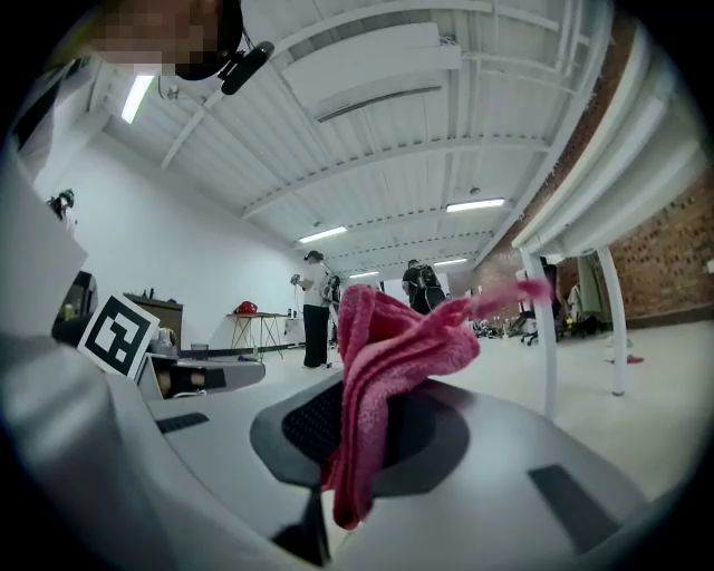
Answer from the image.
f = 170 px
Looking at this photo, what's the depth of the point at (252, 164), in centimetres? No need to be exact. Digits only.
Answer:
199
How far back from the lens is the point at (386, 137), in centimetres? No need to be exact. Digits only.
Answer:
185
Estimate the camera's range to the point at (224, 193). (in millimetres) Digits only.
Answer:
2363
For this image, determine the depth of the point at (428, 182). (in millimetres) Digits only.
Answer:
2599
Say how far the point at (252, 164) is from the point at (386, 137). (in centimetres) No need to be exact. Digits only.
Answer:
202
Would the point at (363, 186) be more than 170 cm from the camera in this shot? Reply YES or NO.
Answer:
YES.
